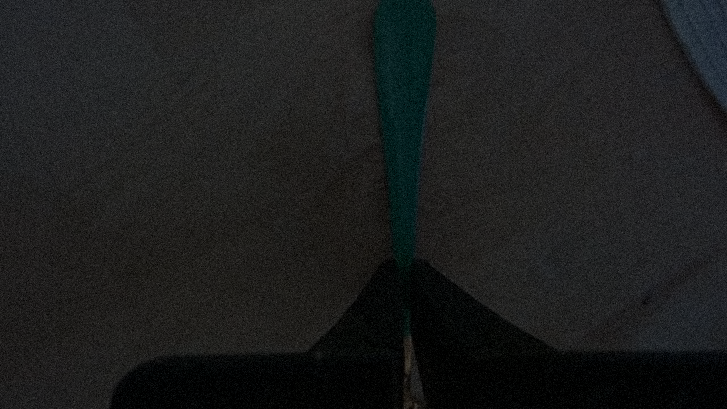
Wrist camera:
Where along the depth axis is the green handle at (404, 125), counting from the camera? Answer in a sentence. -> That's 94 millimeters.
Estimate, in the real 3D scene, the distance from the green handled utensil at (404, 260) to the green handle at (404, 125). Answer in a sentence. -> I'd say 36 millimeters.
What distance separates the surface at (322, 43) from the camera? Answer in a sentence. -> It's roughly 92 millimeters from the lens.
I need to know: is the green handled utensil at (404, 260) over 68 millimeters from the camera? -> yes
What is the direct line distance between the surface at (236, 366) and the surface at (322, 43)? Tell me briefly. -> Roughly 80 millimeters.
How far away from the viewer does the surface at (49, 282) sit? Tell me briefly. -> Roughly 96 millimeters from the viewpoint.
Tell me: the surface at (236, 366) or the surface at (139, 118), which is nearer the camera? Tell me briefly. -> The surface at (236, 366), it seems.
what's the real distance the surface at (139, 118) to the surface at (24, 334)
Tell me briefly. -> Around 66 millimeters.
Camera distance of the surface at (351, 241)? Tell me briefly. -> Around 100 millimeters.
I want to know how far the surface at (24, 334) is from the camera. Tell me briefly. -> Roughly 98 millimeters.
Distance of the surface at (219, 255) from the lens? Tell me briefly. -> Looks like 98 millimeters.
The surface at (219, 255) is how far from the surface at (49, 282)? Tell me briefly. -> Around 45 millimeters.
